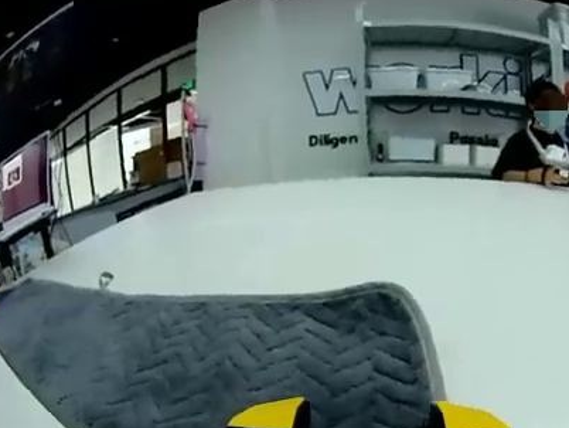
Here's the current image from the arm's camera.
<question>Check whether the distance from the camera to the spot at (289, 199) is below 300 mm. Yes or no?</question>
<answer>no</answer>
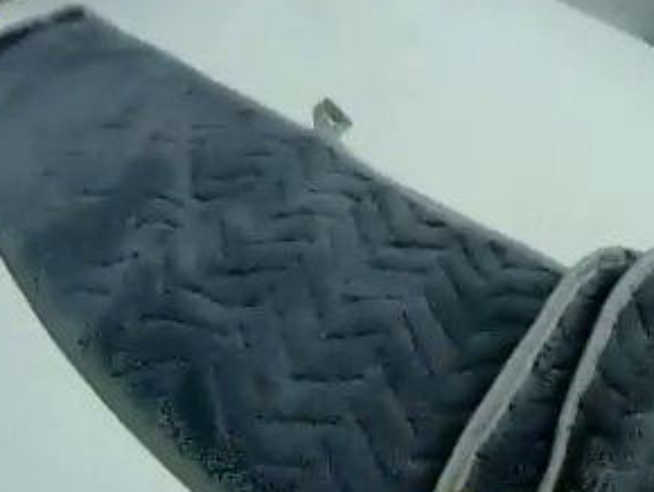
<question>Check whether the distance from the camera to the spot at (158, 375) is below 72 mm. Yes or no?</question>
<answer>no</answer>
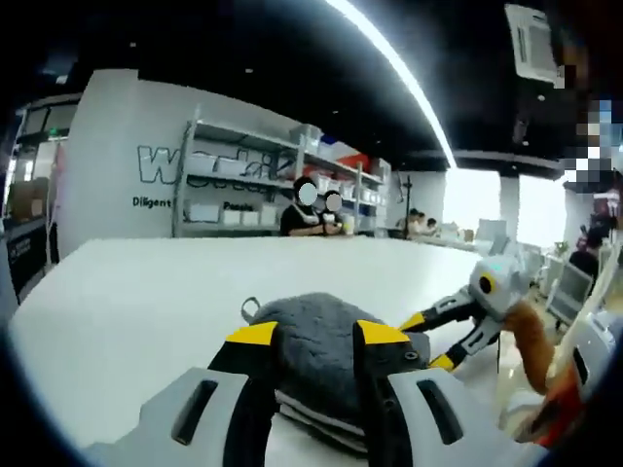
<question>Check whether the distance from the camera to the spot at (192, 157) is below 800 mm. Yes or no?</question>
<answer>no</answer>
